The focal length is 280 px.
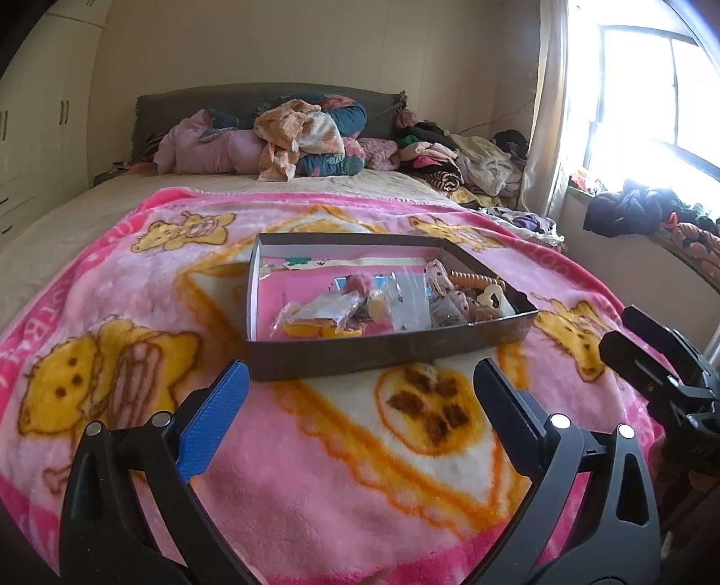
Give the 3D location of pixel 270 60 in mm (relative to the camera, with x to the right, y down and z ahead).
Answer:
(-708, -1788, 1570)

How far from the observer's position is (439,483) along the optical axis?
5.61 inches

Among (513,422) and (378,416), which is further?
(378,416)

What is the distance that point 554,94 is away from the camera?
1.177 meters

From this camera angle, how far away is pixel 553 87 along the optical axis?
1.165m

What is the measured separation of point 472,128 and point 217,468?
109.51 inches

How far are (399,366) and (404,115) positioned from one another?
210.6 centimetres

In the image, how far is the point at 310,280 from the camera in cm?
34.1

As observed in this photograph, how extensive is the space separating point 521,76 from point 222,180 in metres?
2.358

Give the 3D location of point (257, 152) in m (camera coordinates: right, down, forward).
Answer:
(-0.452, -0.595, 1.069)

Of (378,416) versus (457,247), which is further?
(457,247)

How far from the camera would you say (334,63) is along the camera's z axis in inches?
66.86

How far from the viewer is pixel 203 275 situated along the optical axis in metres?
0.312

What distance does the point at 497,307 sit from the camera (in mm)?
254

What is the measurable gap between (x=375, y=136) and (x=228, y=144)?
1171mm

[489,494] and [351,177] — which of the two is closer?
[489,494]

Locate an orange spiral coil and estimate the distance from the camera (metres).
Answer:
(473,279), 0.324 metres

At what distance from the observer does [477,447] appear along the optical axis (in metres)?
0.168
